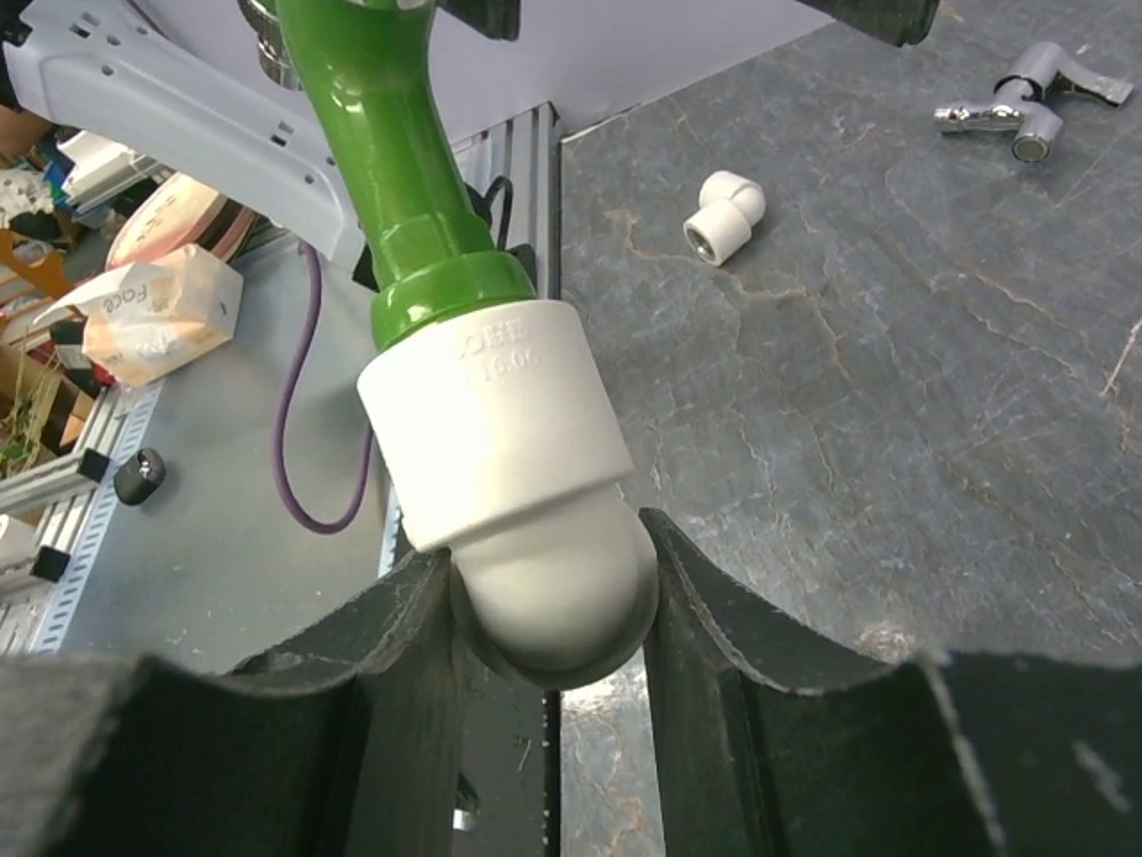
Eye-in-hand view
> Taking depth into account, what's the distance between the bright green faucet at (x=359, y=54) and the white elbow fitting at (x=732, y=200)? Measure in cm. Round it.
Roughly 39 centimeters in a straight line.
